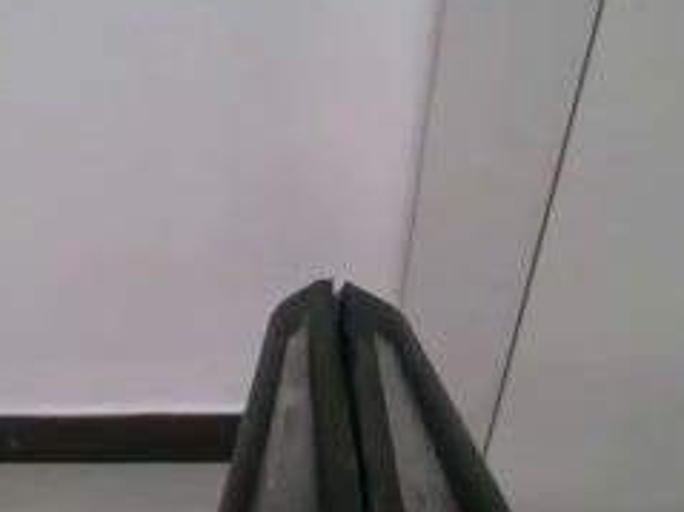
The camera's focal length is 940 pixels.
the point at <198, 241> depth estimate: 0.851 meters
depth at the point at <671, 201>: 0.551 meters
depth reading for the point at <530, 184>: 0.529 meters
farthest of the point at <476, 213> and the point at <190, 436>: The point at <190, 436>
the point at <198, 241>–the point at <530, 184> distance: 0.399 meters
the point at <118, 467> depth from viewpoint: 0.986 meters
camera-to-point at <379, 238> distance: 0.873 meters
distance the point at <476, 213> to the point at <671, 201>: 0.119 meters
